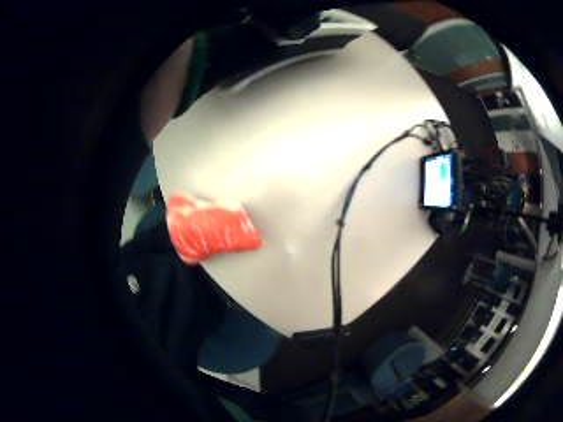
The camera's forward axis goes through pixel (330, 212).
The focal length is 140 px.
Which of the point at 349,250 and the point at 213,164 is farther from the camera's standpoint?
the point at 349,250

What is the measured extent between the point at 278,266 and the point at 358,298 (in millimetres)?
191

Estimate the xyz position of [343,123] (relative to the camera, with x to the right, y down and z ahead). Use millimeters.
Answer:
(25, -162, 230)

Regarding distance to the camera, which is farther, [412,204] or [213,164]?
[412,204]

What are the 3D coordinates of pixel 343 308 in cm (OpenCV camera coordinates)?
(3.1, 21.8, 28.0)

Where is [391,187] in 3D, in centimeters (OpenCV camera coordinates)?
(12.8, -5.3, 28.1)

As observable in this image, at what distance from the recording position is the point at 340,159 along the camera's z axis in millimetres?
238

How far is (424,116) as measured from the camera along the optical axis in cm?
29.4

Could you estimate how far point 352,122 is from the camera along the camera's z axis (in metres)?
0.23

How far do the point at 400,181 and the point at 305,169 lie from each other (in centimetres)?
20.2

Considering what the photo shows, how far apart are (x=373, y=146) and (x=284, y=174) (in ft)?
0.58

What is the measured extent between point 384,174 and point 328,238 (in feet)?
0.55

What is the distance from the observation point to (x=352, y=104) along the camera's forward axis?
0.747 ft

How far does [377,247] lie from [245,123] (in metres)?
0.34

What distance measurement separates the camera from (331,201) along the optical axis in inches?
9.53

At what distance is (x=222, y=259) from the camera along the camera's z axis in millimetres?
201

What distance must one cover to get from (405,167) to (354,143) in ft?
0.45

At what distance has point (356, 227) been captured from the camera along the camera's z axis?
0.867 feet

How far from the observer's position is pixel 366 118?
0.792 ft

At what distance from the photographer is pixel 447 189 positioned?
0.723ft
